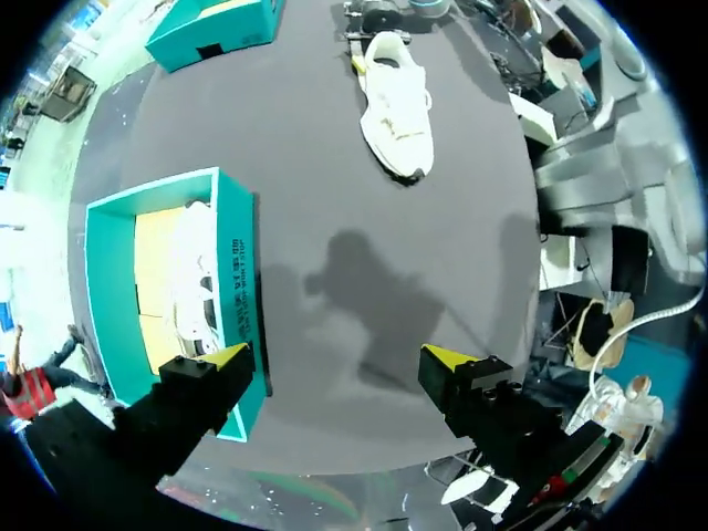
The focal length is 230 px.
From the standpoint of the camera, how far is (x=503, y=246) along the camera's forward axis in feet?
1.322

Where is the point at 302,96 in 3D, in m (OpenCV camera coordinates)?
(-0.082, -0.320, 0.358)

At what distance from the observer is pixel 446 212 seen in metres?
0.390

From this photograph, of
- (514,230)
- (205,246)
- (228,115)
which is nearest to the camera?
(205,246)

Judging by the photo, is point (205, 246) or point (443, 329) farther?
point (443, 329)

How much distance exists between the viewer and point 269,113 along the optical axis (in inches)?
13.96

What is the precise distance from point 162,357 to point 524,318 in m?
0.809

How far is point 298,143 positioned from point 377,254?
0.783ft

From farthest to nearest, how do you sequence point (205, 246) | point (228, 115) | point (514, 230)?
point (514, 230) → point (228, 115) → point (205, 246)

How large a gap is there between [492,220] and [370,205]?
256mm

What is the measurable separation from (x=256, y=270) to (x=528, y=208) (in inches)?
22.94

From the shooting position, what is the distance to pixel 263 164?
0.361m

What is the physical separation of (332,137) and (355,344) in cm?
36.3

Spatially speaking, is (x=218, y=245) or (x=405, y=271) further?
(x=405, y=271)

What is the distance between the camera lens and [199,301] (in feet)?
0.900

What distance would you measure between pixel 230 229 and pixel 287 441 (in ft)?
1.469

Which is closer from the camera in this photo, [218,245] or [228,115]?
[218,245]

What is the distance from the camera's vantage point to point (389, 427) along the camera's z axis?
407 millimetres

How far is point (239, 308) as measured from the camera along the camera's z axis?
0.956 feet

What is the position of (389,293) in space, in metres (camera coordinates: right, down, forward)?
(0.074, 0.049, 0.390)

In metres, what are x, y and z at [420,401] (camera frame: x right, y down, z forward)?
(0.155, 0.282, 0.408)

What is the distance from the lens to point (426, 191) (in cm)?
38.6

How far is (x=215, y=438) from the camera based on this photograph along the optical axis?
0.377 metres
